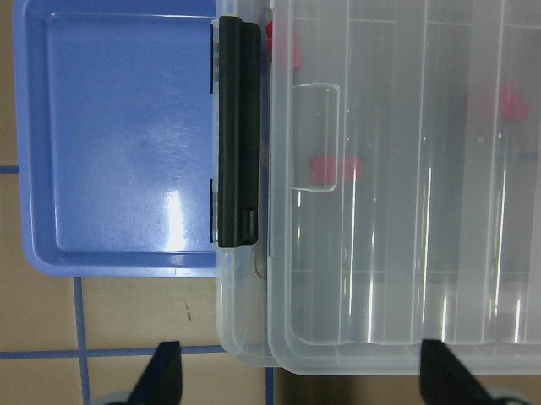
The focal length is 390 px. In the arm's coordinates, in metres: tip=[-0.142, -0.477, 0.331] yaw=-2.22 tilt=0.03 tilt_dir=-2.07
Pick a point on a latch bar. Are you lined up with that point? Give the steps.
Latch bar: pixel (237, 143)
Where the gripper would land: (275, 223)
Error right in the picture ≈ -0.036 m
Error up in the picture ≈ 0.090 m
Picture right, in the arm's axes = (cos(yaw), sin(yaw)) = (cos(-2.22), sin(-2.22)) = (-0.605, -0.797)
Picture up, in the arm's axes = (-sin(yaw), cos(yaw)) = (0.797, -0.605)
Move = error right × picture right + error up × picture up = -0.036 × (-0.605, -0.797) + 0.090 × (0.797, -0.605) = (0.094, -0.026) m
Goal = tip + move = (-0.142, -0.477) + (0.094, -0.026) = (-0.048, -0.503) m
Length of the move = √(0.094² + (-0.026)²) = 0.098 m
Lined up (within 0.02 m)? 0.098 ≥ 0.02, so no
